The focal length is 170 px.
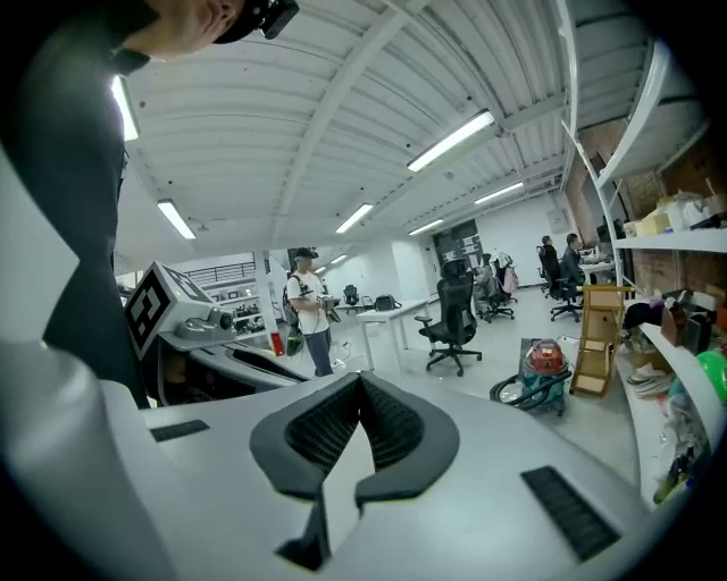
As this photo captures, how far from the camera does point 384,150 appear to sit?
2.14m

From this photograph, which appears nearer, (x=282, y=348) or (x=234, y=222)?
(x=234, y=222)

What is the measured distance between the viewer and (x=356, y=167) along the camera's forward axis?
7.928 ft

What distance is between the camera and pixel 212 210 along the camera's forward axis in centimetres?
230.1

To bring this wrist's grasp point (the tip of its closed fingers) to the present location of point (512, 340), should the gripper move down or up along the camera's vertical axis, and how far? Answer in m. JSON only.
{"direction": "down", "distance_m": 0.639}

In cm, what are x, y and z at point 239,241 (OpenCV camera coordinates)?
(-300.8, -118.3, 364.8)

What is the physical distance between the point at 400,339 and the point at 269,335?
2943 millimetres

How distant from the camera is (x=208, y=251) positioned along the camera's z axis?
10.896ft

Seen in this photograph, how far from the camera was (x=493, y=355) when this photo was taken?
1640 mm

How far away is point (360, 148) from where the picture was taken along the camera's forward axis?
6.657ft

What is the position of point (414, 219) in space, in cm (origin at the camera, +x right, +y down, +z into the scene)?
(172.4, -223.7, 516.7)

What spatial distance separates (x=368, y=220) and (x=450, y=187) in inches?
83.77

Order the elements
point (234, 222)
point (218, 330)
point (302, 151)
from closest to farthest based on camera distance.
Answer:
point (218, 330)
point (302, 151)
point (234, 222)

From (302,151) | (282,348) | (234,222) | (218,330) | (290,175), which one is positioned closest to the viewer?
(218,330)

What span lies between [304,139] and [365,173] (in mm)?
1261

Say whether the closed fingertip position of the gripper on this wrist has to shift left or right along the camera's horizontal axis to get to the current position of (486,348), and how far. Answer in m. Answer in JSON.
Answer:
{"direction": "right", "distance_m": 1.635}

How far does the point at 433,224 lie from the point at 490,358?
13.004 feet

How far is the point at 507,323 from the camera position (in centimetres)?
232.5

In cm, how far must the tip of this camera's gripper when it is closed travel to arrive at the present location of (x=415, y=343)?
292.3

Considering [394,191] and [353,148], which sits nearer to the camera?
[353,148]

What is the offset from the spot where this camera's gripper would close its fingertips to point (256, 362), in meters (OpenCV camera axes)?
(-0.105, 0.026, 0.052)

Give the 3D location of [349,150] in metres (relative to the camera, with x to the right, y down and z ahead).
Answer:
(-0.159, -1.964, 2.035)

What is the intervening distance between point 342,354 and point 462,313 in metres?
2.10

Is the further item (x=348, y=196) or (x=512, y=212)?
(x=512, y=212)

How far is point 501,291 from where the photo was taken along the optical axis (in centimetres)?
250.1

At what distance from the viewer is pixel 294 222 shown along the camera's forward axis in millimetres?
3610

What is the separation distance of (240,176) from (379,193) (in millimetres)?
2577
